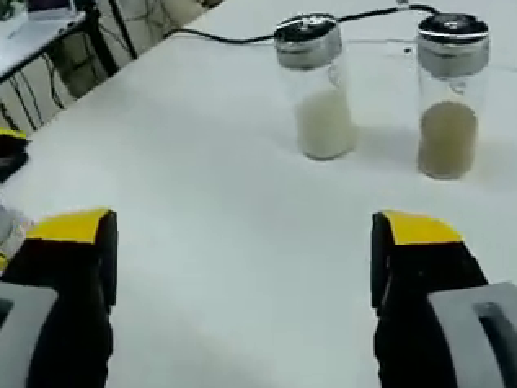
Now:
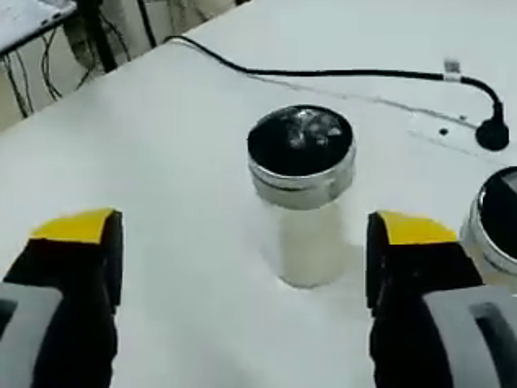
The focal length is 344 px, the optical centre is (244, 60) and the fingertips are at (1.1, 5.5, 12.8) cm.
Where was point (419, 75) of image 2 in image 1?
[379, 12]
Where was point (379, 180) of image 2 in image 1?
[365, 96]
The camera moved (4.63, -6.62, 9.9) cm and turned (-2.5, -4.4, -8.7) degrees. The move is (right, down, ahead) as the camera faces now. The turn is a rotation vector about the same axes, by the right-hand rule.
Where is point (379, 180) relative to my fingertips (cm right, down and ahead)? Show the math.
In image 1: (365, 96)
Lens distortion: too large to triangulate
Depth ≈ 27.2 cm
Right of the camera ≈ 11.8 cm
Down from the camera ≈ 10.5 cm
From the fingertips = (right, down, depth) - fingertips = (11.8, 10.5, 27.2) - (1.1, 5.5, 12.8) = (10.7, 5.0, 14.4) cm
Would closing now pinch that exact spot? no
